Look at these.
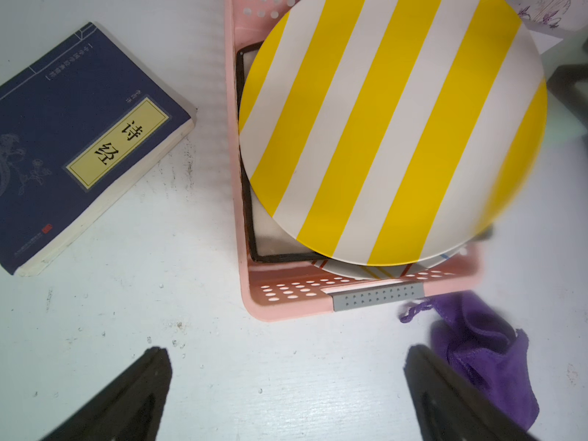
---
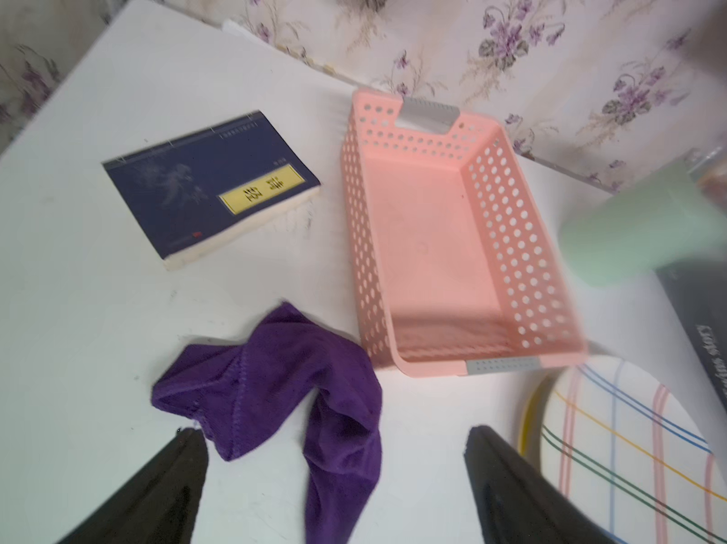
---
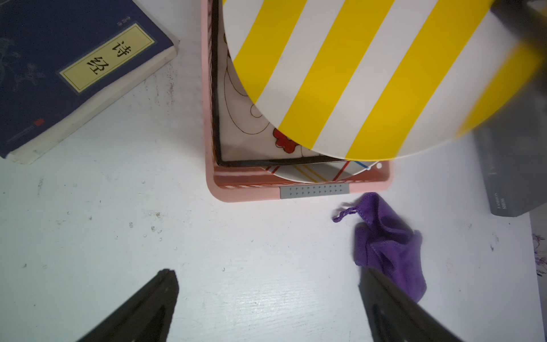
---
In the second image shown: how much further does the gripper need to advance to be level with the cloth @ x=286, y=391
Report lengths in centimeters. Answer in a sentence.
The along-axis distance from the fingertips to the cloth @ x=286, y=391 works out to 12.3 centimeters.
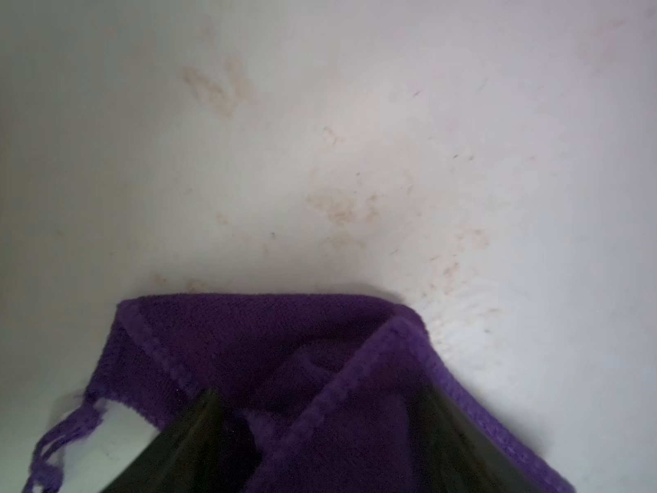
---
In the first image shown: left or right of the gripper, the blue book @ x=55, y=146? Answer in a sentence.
To reach the blue book @ x=55, y=146, the hand has to go left.
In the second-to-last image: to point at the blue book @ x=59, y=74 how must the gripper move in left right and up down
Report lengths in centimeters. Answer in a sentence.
Getting the TCP in line with the blue book @ x=59, y=74 takes 21.1 centimeters to the left and 8.1 centimeters up.
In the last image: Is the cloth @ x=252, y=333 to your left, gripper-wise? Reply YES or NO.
YES
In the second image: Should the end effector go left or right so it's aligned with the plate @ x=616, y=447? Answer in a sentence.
With respect to the fingers, the plate @ x=616, y=447 is located on the right.
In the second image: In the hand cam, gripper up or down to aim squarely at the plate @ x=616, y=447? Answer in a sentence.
The gripper, to aim squarely at the plate @ x=616, y=447, must move in the image down.
